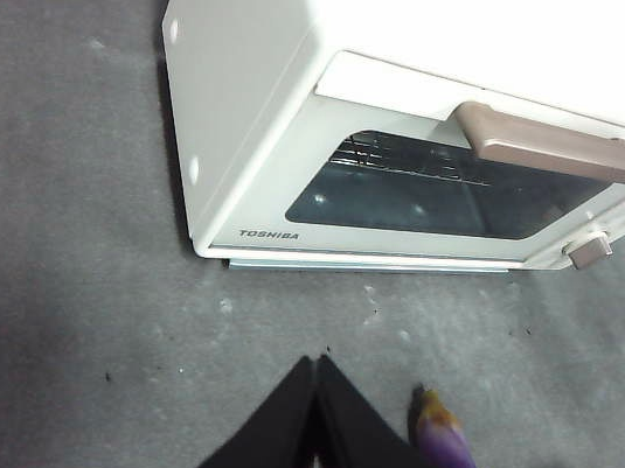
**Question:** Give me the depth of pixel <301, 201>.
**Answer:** 31.7cm

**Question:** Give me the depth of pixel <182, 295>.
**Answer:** 34.5cm

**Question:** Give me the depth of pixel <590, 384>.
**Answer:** 48.8cm

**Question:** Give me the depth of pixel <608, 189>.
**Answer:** 38.1cm

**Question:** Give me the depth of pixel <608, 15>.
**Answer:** 31.7cm

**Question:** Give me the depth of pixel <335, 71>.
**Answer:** 21.5cm

